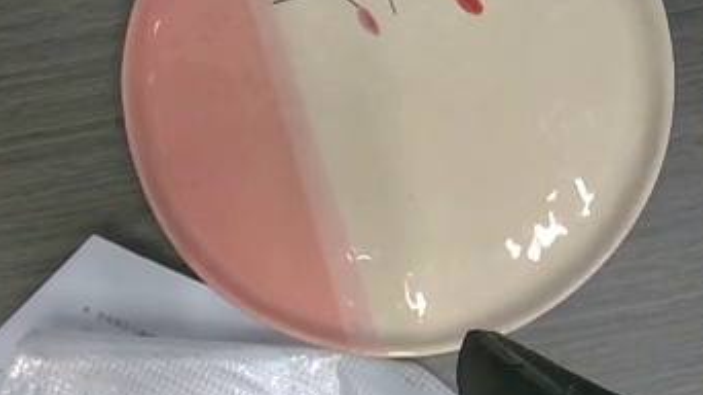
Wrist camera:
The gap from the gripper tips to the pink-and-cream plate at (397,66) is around 20.2 centimetres.
